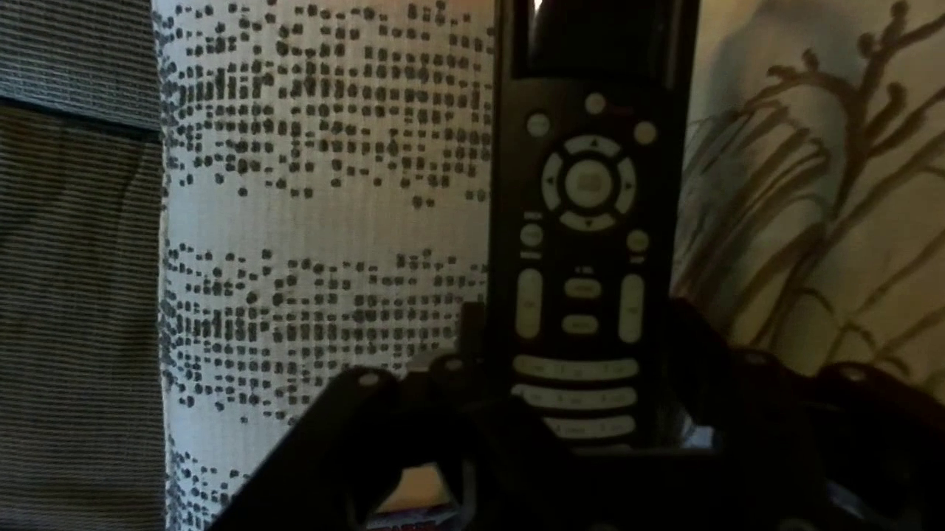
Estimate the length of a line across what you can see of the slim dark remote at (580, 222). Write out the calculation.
Actual size ≈ 4.7 cm
Opposite edges: (490, 220), (674, 226)
Apparent size = √((674 - 490)² + (226 - 220)²) = 184 px
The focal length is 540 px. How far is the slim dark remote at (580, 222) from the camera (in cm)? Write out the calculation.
Distance = focal length · actual size / apparent size = 540 · 4.7 / 184 = 13.8 cm
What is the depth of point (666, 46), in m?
0.127
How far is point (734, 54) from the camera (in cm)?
19.3
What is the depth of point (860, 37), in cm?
14.8
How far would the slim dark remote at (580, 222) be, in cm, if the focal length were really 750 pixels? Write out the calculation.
Distance = focal length · actual size / apparent size = 750 · 4.7 / 184 = 19.2 cm
